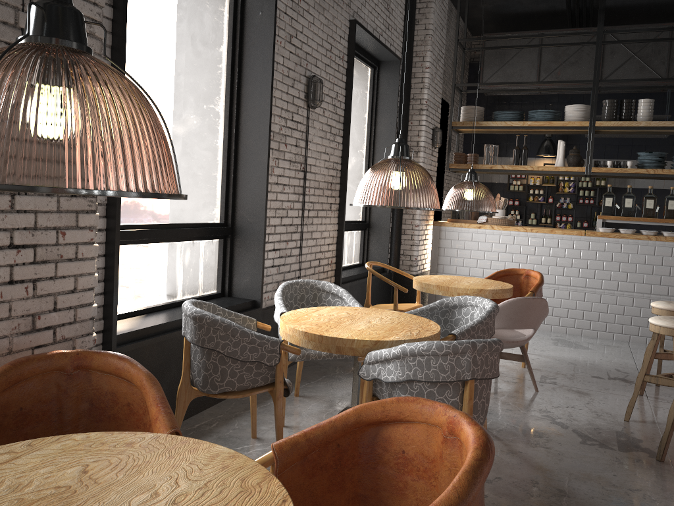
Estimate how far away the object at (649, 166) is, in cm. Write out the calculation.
Endpoints: (636, 165), (665, 165)
Actual size ~ 38.3 cm
Size in the image = 665 - 636 = 29 px
Focal length ~ 580 px
Depth = focal length * actual size / size in the image = 580 * 38.3 / 29 = 766.0 cm
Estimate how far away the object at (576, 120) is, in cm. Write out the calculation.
Endpoints: (564, 120), (589, 120)
Actual size ~ 34.1 cm
Size in the image = 589 - 564 = 25 px
Depth = focal length * actual size / size in the image = 580 * 34.1 / 25 = 791.1 cm
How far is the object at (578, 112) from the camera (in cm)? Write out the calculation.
Endpoints: (564, 112), (589, 112)
Actual size ~ 33.9 cm
Size in the image = 589 - 564 = 25 px
Depth = focal length * actual size / size in the image = 580 * 33.9 / 25 = 786.5 cm
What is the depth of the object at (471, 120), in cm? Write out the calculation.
Endpoints: (459, 120), (484, 120)
Actual size ~ 35.7 cm
Size in the image = 484 - 459 = 25 px
Depth = focal length * actual size / size in the image = 580 * 35.7 / 25 = 828.2 cm
